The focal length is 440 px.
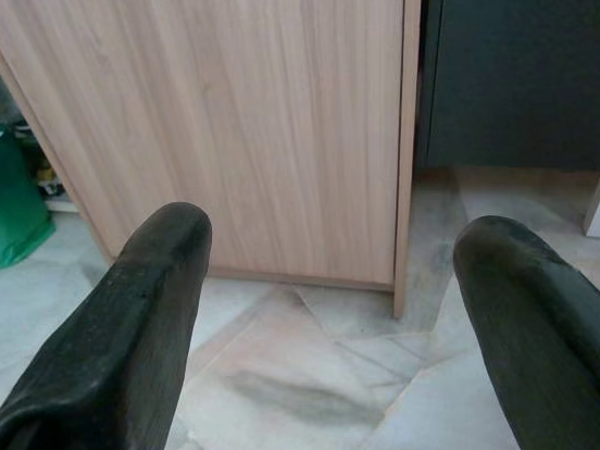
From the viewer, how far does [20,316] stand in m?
0.869

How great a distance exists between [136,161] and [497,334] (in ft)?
2.223

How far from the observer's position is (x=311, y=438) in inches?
25.10

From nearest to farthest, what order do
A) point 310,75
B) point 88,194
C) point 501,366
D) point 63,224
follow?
1. point 501,366
2. point 310,75
3. point 88,194
4. point 63,224

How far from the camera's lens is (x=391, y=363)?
71.7 centimetres

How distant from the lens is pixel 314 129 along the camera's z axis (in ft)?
1.881

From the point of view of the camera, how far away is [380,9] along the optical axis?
1.508ft

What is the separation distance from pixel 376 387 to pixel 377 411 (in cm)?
3.8

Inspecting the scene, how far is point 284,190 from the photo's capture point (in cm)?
65.2

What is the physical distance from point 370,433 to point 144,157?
1.751 feet

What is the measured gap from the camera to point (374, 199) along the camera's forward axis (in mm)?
624

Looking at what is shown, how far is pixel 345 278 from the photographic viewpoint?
0.746m

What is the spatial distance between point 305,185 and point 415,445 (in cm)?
39.9

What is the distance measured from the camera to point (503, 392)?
0.277ft

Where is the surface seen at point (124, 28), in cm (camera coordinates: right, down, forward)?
(-22.2, -24.7, 54.3)

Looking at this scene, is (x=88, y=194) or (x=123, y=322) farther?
(x=88, y=194)

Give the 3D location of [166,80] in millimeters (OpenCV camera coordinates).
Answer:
(-178, -192, 577)

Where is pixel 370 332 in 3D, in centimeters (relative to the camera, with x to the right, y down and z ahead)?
(12.2, 18.7, 76.8)

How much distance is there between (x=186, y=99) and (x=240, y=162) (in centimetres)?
11.4

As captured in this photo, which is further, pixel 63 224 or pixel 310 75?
pixel 63 224

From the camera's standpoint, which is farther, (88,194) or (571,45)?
(88,194)

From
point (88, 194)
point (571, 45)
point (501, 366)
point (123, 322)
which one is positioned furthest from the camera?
point (88, 194)

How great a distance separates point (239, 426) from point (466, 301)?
64.2cm
